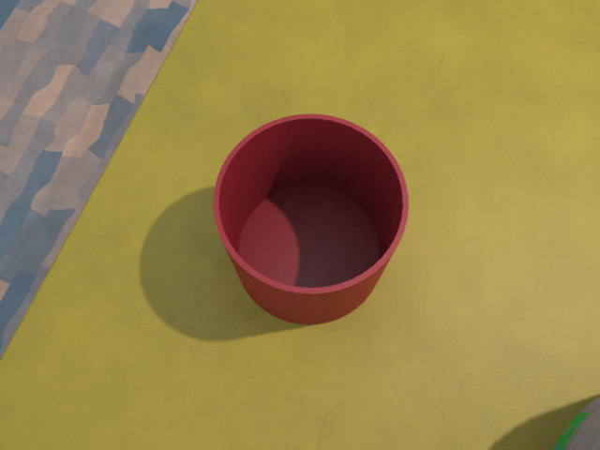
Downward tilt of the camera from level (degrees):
69°
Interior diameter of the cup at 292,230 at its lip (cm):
8.8 cm
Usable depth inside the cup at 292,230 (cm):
8.0 cm
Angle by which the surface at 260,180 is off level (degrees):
90°
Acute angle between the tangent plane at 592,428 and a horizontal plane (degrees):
90°
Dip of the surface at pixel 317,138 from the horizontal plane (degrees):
90°
